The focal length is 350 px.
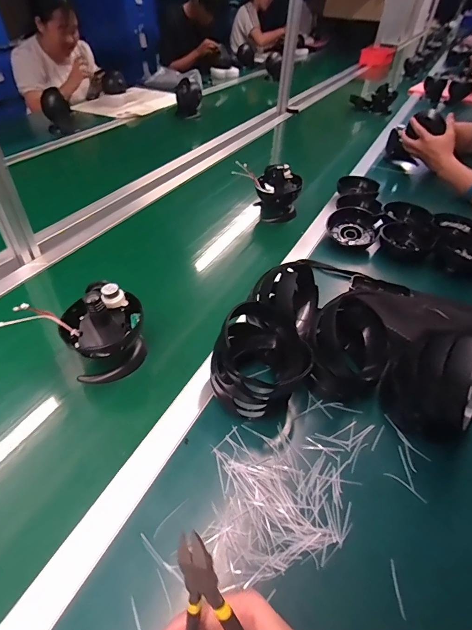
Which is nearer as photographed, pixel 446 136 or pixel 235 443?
pixel 235 443

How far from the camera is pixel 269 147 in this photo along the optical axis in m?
1.714

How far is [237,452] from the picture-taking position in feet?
1.433

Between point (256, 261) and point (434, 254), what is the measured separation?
44.4cm

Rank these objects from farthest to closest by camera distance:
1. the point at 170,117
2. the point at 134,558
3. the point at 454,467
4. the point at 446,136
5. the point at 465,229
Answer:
1. the point at 170,117
2. the point at 446,136
3. the point at 465,229
4. the point at 454,467
5. the point at 134,558

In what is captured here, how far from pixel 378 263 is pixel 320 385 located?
42.6 cm

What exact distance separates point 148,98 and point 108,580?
6.096 feet

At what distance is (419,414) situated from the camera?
1.454 ft

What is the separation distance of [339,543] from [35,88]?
2149 mm

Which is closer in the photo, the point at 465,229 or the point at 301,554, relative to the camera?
the point at 301,554

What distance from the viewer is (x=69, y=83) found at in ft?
5.275

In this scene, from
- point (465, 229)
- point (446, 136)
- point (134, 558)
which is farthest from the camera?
point (446, 136)

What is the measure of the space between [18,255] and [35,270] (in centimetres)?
4.2

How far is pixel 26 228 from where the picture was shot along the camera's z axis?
68.4 cm

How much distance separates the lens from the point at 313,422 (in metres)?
0.477

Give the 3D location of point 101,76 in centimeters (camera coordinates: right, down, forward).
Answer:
(-64.0, -112.4, 169.0)

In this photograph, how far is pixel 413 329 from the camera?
1.801ft

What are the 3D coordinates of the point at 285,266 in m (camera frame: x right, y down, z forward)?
(0.076, -0.073, 0.546)

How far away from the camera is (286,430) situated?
18.34 inches

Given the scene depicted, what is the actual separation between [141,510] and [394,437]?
332 mm

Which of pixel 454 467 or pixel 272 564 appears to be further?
pixel 454 467

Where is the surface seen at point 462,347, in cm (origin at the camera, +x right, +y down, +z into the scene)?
(27.1, 4.0, 43.2)

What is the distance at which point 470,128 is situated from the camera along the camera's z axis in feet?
4.103
